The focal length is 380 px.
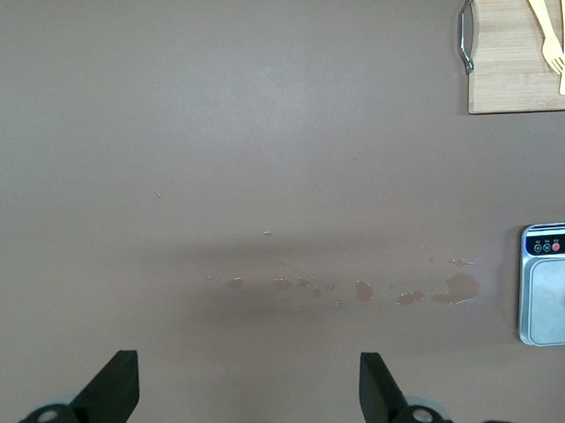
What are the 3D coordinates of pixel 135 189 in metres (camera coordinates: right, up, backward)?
(-0.229, 0.034, -0.577)

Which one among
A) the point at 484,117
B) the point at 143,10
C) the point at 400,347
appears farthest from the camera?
the point at 400,347

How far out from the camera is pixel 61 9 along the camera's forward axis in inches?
21.13

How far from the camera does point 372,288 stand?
0.616 m

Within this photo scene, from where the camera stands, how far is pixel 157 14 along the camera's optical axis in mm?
543

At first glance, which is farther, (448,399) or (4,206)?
(448,399)

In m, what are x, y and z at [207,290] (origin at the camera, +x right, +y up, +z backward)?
(-0.121, -0.129, -0.605)

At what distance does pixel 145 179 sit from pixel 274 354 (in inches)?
13.96

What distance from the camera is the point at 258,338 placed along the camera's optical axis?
61.9cm

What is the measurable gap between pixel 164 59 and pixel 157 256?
0.983 feet

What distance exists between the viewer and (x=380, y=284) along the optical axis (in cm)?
61.5

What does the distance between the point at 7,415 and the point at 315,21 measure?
816 mm

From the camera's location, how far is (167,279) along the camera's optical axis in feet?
1.965

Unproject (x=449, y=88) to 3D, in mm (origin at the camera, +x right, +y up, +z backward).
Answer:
(253, 187, -576)

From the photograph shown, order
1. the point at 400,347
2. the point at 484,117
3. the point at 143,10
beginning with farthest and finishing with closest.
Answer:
the point at 400,347 > the point at 484,117 > the point at 143,10

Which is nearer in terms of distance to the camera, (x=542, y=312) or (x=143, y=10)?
(x=143, y=10)

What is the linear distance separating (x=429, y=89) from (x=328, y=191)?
21.7 cm

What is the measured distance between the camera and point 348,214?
1.958 ft

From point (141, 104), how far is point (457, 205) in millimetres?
515

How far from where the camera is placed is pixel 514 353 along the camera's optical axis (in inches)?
25.27

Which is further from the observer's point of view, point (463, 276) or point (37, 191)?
point (463, 276)

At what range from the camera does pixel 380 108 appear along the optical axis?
57.6 cm

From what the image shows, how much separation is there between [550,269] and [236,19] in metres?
0.612
